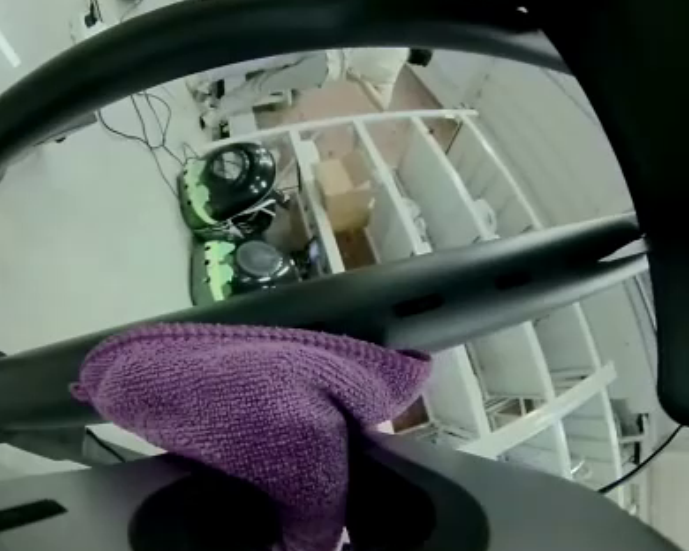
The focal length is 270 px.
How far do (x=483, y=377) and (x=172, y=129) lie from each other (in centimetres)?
229.3

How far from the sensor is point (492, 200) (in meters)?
1.835

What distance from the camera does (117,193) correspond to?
0.516 m

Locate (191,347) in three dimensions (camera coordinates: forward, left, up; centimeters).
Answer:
(7.1, 4.6, -2.1)

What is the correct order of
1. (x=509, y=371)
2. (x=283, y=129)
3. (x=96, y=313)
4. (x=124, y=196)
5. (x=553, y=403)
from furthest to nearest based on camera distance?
1. (x=283, y=129)
2. (x=509, y=371)
3. (x=553, y=403)
4. (x=124, y=196)
5. (x=96, y=313)

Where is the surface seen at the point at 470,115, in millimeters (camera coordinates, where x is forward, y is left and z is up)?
(1849, -994, 1244)

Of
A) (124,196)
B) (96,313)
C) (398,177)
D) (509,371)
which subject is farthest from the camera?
(398,177)

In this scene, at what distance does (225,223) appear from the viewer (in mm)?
1015

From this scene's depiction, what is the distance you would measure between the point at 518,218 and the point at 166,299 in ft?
6.498

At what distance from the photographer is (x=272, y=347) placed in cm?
7.9

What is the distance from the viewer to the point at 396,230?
4.969ft

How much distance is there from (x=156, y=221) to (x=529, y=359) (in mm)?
1718

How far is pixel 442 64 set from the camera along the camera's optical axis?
10.322 feet

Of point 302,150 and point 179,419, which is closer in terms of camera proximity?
point 179,419

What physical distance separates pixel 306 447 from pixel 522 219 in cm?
197.7

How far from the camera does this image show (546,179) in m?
2.286

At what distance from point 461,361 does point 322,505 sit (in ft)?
3.977

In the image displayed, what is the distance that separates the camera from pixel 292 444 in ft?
0.212

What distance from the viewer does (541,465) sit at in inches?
44.68

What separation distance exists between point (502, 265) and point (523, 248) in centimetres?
2.0

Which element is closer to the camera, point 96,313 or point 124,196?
point 96,313

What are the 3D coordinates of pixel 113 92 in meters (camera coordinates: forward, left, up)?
(0.114, 0.140, 0.119)
